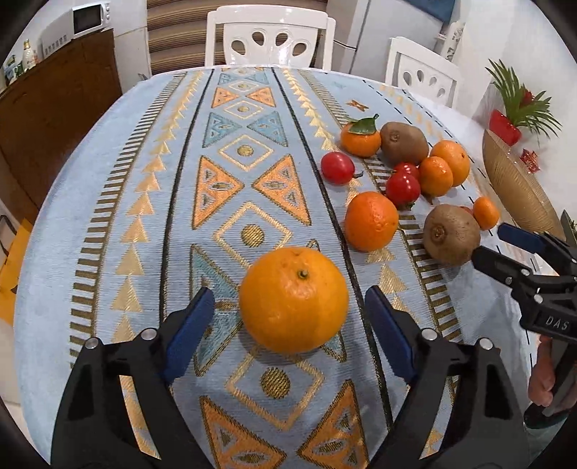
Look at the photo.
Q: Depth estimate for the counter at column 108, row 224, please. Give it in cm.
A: Approximately 14.5 cm.
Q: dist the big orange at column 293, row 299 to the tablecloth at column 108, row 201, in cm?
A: Approximately 19.3 cm.
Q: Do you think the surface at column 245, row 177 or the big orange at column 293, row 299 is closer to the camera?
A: The big orange at column 293, row 299.
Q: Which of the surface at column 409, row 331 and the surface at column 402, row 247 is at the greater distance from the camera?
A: The surface at column 402, row 247.
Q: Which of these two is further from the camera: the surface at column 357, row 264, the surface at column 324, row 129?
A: The surface at column 324, row 129.
